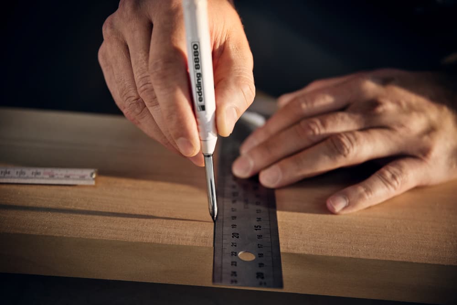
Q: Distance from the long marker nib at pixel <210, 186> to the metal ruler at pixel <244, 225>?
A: 35 mm
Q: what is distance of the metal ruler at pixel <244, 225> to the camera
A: 328 mm
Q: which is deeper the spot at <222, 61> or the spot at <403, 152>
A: the spot at <403, 152>
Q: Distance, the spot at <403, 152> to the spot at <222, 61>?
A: 159 mm
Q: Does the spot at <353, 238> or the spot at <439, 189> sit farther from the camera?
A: the spot at <439, 189>
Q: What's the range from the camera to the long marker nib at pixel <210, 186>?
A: 318 mm
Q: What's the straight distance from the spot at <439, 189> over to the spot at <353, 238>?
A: 97 mm
